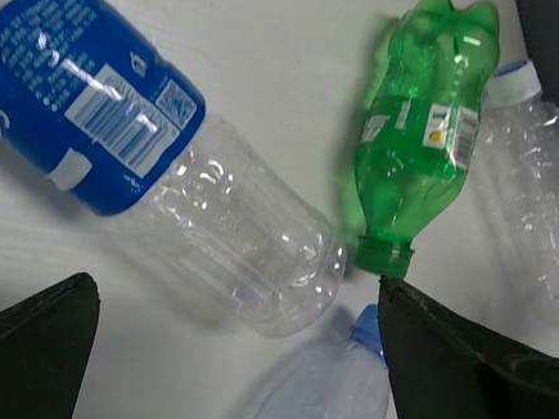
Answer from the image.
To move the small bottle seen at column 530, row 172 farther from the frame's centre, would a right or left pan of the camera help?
left
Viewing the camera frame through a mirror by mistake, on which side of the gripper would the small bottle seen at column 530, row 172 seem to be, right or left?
left
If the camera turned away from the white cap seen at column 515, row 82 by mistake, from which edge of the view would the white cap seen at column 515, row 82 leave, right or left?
right
